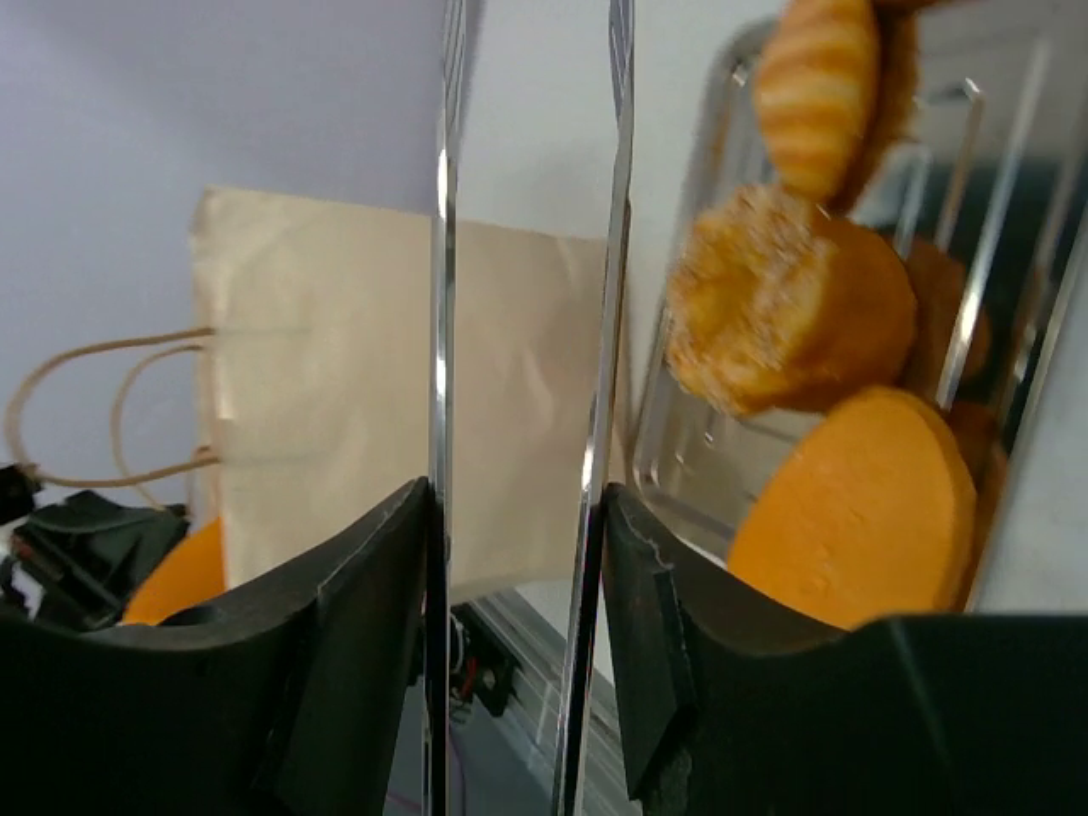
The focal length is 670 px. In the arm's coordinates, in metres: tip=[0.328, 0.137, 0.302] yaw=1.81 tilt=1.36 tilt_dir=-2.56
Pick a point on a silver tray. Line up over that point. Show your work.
Silver tray: at (988, 179)
Spot straight below the gripper: (1043, 554)
Error right in the image ~ 0.014 m (as if seen from straight overhead; perspective puts the point's pixel left of the landing spot)
Error up in the image ~ 0.179 m
Image right, in the arm's axes = (cos(yaw), sin(yaw)) = (cos(1.81), sin(1.81)) = (-0.237, 0.972)
Image up, in the arm's axes = (-sin(yaw), cos(yaw)) = (-0.972, -0.237)
Move = error right * image right + error up * image up = 0.014 * (-0.237, 0.972) + 0.179 * (-0.972, -0.237) = (-0.177, -0.029) m
Goal = tip + move = (0.328, 0.137) + (-0.177, -0.029) = (0.151, 0.108) m
Length of the move = sqrt((-0.177)**2 + (-0.029)**2) = 0.179 m
Lined up already (within 0.02 m)? 0.179 >= 0.02, so no
